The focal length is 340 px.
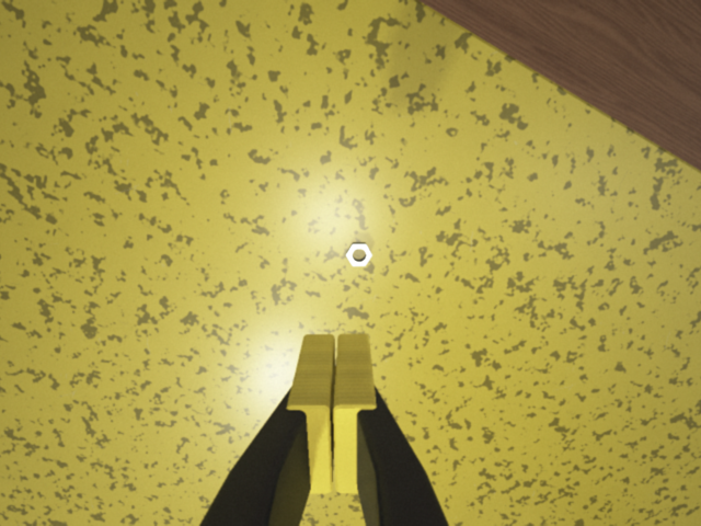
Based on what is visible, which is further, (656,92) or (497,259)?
(656,92)

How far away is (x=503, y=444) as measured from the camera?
0.826ft

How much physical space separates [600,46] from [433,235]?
1.157 metres

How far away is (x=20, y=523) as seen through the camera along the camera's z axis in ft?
0.882

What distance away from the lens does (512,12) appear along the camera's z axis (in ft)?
3.044

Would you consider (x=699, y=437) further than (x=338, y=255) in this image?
Yes

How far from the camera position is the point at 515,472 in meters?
0.260

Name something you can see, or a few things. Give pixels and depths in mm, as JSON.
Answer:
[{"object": "nut", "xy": [364, 259], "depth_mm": 203}]

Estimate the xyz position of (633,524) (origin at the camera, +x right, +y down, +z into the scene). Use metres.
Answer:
(0.231, 0.213, 0.278)

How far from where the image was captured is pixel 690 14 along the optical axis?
0.935 m

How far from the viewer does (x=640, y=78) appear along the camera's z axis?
0.980 m

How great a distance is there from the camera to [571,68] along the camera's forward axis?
970 millimetres

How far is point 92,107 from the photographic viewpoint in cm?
18.1

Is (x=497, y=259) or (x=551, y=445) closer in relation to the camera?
(x=497, y=259)

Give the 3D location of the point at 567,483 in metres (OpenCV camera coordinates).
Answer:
(0.169, 0.171, 0.264)

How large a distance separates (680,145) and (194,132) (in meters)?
1.413

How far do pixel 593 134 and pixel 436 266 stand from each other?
4.39 inches

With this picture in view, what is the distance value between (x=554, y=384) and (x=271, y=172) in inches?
9.25
